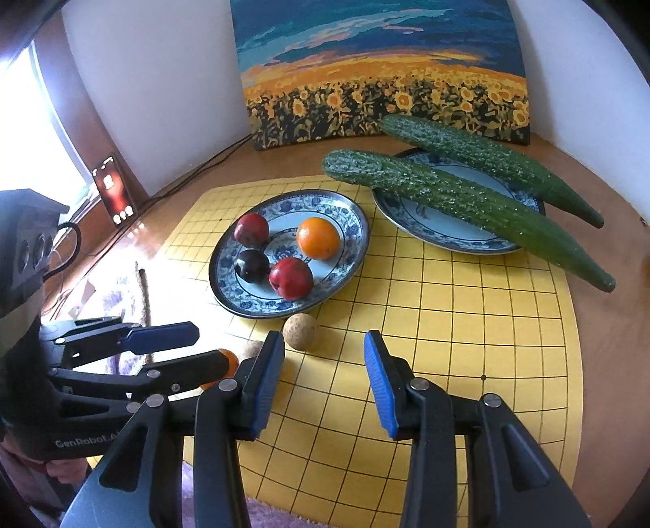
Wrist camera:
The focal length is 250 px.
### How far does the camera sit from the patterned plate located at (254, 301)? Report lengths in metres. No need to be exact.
Somewhere near 0.19 m.

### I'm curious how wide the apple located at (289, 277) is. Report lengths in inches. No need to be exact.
It measures about 1 in.

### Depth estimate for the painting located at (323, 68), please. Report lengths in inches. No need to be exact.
Its depth is about 12 in.

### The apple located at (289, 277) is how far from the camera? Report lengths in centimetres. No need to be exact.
Roughly 16 cm.

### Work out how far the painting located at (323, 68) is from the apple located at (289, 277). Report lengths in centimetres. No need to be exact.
It comes to 36 cm.

